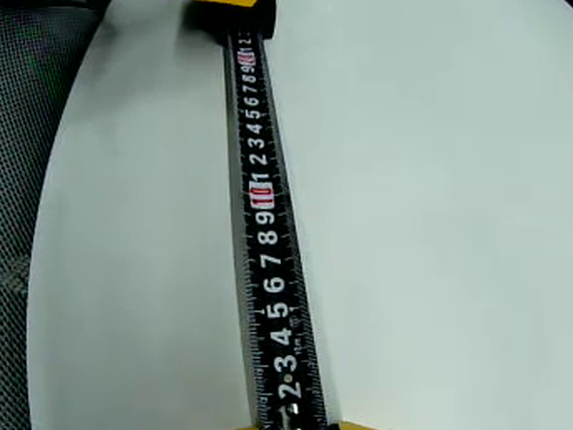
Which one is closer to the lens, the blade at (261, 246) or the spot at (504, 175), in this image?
blade at (261, 246)
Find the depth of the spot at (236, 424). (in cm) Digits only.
12.1
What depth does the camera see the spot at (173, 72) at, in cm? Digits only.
20.9
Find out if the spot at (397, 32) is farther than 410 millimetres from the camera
No.
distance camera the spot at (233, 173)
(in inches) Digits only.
6.4
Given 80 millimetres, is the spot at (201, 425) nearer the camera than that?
No.
